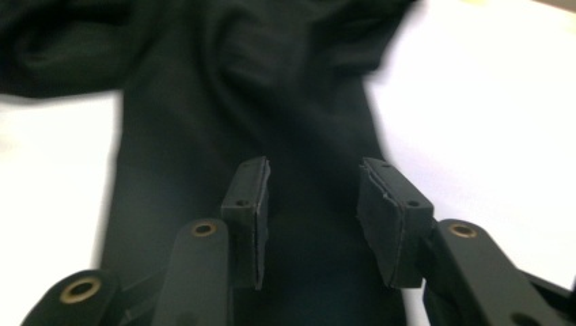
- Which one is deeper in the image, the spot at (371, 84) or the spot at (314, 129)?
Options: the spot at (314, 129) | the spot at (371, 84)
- the spot at (371, 84)
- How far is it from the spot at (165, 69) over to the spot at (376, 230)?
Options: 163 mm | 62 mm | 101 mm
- 163 mm
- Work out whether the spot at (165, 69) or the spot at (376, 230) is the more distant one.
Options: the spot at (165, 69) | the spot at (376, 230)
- the spot at (165, 69)
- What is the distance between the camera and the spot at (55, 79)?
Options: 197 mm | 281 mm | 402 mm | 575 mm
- 197 mm
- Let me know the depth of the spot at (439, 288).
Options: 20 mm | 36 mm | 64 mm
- 64 mm
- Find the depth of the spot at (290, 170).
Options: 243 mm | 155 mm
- 155 mm
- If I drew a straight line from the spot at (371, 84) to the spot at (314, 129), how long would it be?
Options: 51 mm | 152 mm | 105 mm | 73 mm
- 73 mm
